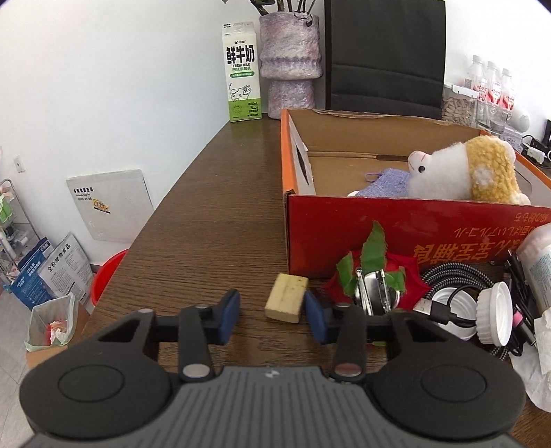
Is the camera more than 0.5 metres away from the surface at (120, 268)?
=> no
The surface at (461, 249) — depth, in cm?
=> approx. 16.2 centimetres
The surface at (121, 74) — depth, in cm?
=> approx. 56.8 centimetres
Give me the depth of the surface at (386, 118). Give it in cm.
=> approx. 31.9 centimetres
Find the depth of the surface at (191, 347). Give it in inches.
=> approx. 2.7 inches
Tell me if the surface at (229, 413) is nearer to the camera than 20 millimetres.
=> no
